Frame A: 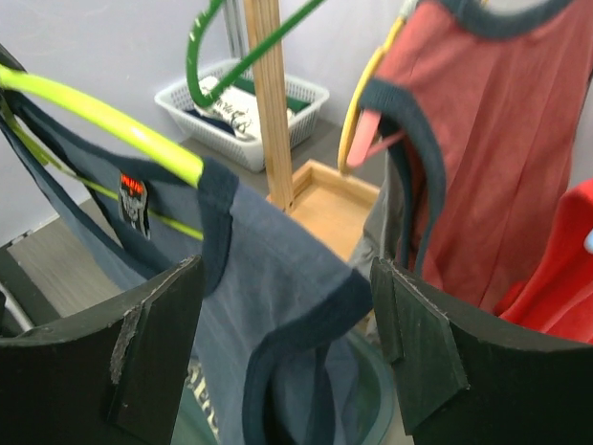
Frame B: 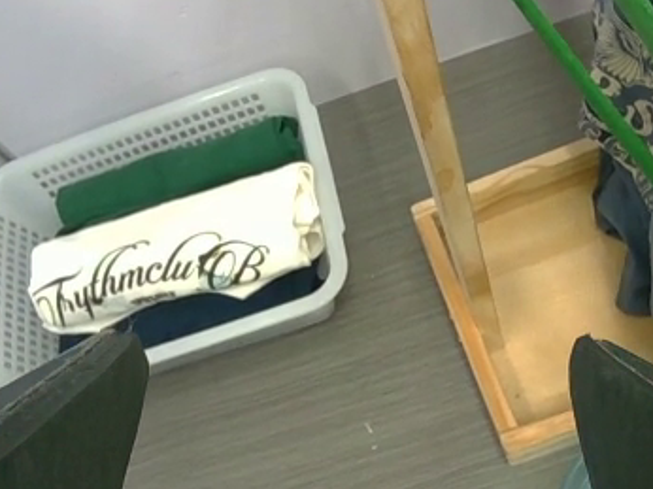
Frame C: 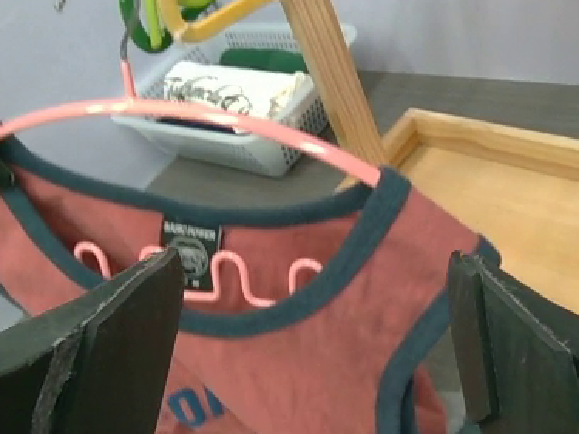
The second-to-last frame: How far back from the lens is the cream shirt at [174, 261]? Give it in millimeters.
~648 millimetres
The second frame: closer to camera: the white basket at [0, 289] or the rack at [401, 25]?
the rack
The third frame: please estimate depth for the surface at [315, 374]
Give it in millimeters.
~343 millimetres
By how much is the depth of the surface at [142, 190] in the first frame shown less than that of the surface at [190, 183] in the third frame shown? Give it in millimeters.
693 millimetres
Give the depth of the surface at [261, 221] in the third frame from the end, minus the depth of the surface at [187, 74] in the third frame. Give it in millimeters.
-768 millimetres
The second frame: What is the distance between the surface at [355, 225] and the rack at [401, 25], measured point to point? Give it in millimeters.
~439 millimetres
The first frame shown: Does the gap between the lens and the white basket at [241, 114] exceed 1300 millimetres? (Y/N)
N
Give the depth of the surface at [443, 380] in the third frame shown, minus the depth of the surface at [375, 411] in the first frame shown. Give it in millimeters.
134 millimetres
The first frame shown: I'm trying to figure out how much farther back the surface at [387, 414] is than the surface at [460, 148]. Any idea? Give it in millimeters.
~147 millimetres
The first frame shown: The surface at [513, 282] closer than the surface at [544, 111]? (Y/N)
N
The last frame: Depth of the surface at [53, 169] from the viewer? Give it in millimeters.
~381 millimetres
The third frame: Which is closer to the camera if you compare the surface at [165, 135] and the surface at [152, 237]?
the surface at [152, 237]
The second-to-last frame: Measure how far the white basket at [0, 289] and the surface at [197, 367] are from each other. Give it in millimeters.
~201 millimetres
